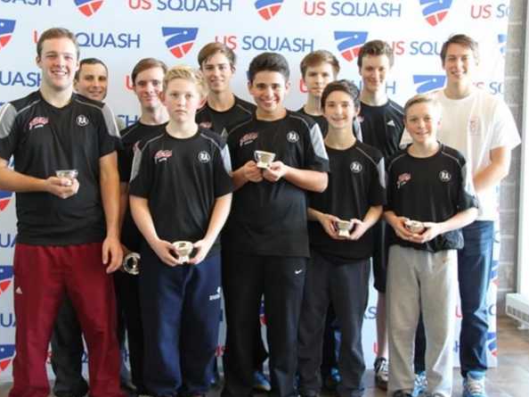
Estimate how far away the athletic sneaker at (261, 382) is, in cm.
343.2
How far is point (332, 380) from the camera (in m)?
3.395
